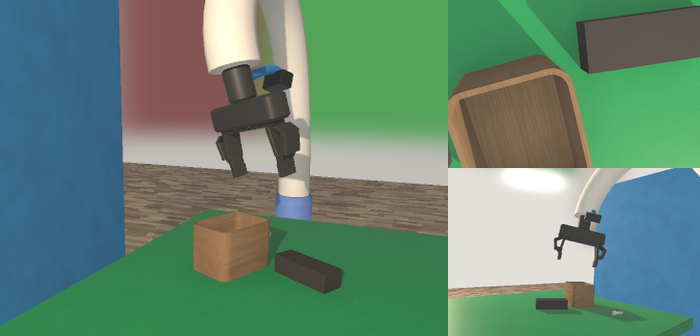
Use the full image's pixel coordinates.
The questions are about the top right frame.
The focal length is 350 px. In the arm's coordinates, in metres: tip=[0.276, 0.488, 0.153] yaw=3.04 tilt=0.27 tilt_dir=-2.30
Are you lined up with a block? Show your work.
Block: at (645, 38)
Going straight down, the gripper lands at: (542, 75)
Offset right in the image ≈ 0.068 m
Offset up in the image ≈ 0.026 m
Image right, in the arm's axes = (cos(yaw), sin(yaw)) = (cos(3.04), sin(3.04)) = (-0.995, 0.101)
Image up, in the arm's axes = (-sin(yaw), cos(yaw)) = (-0.101, -0.995)
Move = offset right × image right + offset up × image up = 0.068 × (-0.995, 0.101) + 0.026 × (-0.101, -0.995) = (-0.070, -0.019) m
New position = tip + move = (0.276, 0.488) + (-0.070, -0.019) = (0.206, 0.469) m
Length of the move = √((-0.070)² + (-0.019)²) = 0.073 m
Lined up (within 0.02 m)? 0.073 ≥ 0.02, so no
